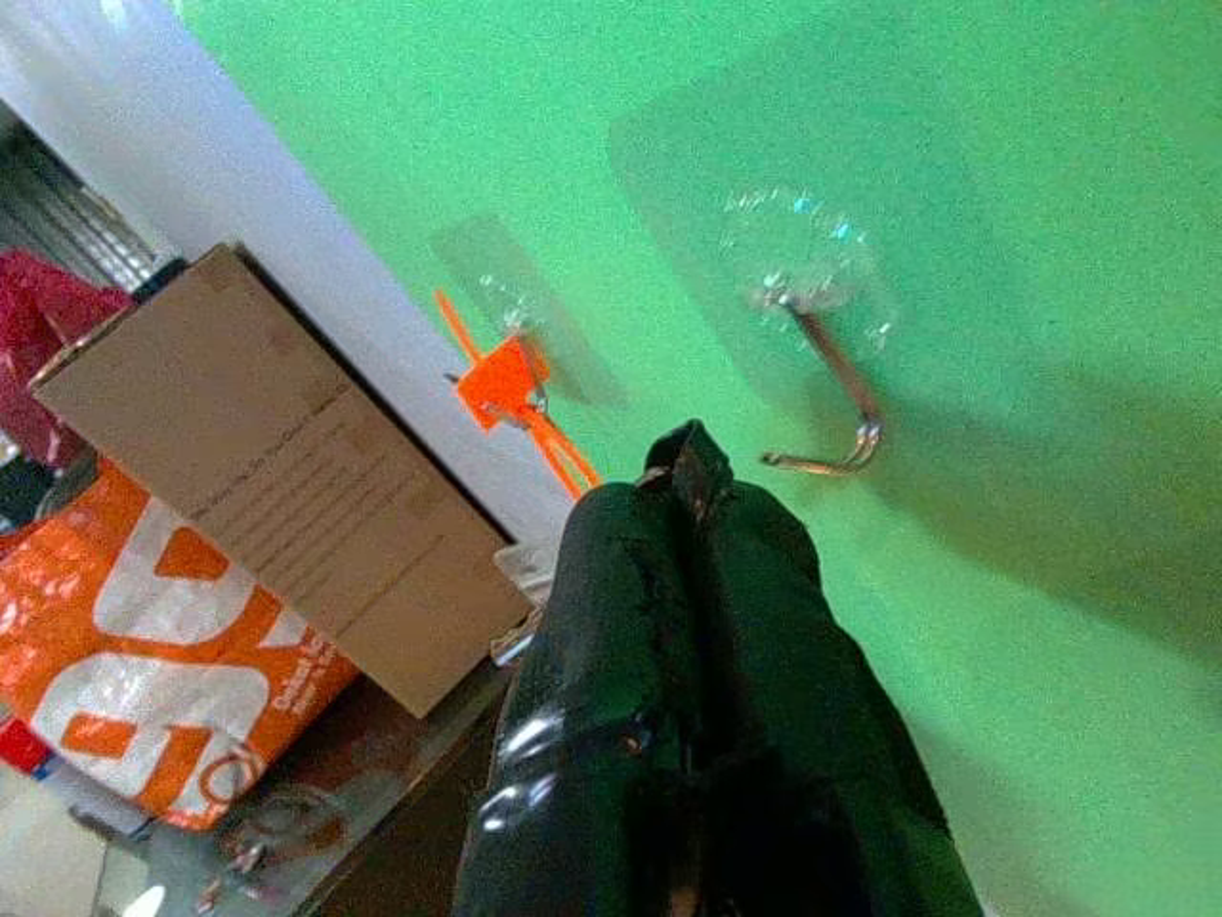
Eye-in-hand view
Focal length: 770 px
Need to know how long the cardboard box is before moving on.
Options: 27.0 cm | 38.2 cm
38.2 cm

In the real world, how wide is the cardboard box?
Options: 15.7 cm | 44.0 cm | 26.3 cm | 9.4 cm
15.7 cm

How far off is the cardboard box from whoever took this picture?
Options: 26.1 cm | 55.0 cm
55.0 cm

